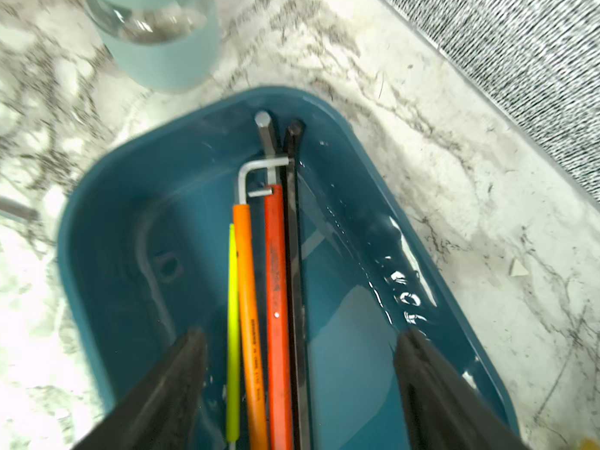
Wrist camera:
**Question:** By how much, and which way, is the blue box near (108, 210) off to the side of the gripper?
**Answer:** About 11.4 centimetres to the left.

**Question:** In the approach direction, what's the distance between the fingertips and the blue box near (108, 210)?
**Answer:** Estimated 8.1 centimetres.

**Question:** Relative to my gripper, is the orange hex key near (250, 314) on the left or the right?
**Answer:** Pretty sure it's left.

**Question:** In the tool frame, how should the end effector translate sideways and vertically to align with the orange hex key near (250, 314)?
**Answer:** You'd move 3.5 centimetres to the left and 6.5 centimetres down.

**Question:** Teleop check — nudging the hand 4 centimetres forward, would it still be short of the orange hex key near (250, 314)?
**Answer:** Yes

